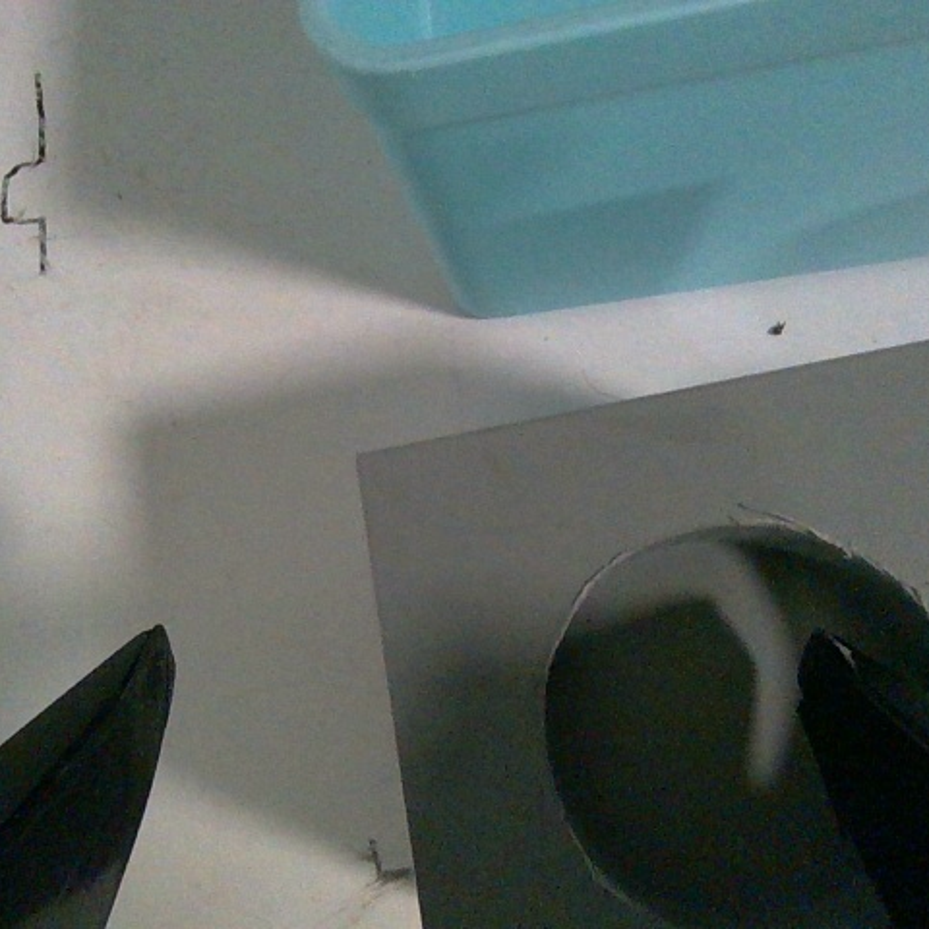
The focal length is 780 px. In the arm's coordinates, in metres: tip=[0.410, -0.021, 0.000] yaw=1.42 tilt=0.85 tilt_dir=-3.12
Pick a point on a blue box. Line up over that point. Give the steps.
Blue box: at (591, 153)
Going straight down, the gripper lands at: (468, 639)
Gap right in the image ≈ 0.020 m
Gap up in the image ≈ 0.074 m
Image right, in the arm's axes = (cos(yaw), sin(yaw)) = (cos(1.42), sin(1.42)) = (0.150, 0.989)
Image up, in the arm's axes = (-sin(yaw), cos(yaw)) = (-0.989, 0.150)
Move = gap right * image right + gap up * image up = 0.020 * (0.150, 0.989) + 0.074 * (-0.989, 0.150) = (-0.070, 0.031) m
Target = tip + move = (0.410, -0.021) + (-0.070, 0.031) = (0.340, 0.010) m
Length of the move = sqrt((-0.070)^2 + 0.031^2) = 0.077 m
Lined up to begin with (within 0.02 m)? 0.077 >= 0.02, so no
